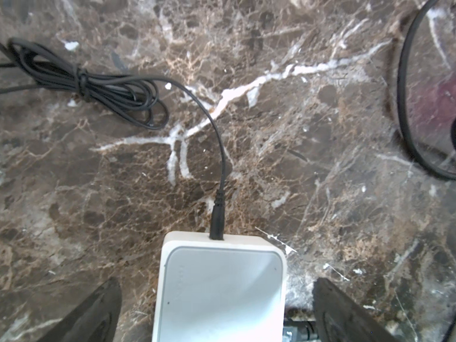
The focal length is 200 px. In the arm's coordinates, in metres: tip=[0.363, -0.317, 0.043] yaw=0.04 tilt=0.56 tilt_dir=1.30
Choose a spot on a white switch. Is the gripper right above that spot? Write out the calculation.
White switch: at (218, 295)
Spot straight below the gripper: (213, 286)
Offset right in the picture: about 0.003 m
Offset up in the picture: about -0.004 m
Picture right, in the arm's axes = (cos(yaw), sin(yaw)) = (cos(0.04), sin(0.04)) = (0.999, 0.040)
Picture up, in the arm's axes = (-sin(yaw), cos(yaw)) = (-0.040, 0.999)
Move = offset right * picture right + offset up * picture up = 0.003 * (0.999, 0.040) + (-0.004) * (-0.040, 0.999) = (0.003, -0.004) m
Target = tip + move = (0.363, -0.317) + (0.003, -0.004) = (0.366, -0.321) m
Length of the move = sqrt(0.003^2 + (-0.004)^2) = 0.005 m
Lined up (within 0.02 m)? 0.005 < 0.02, so yes
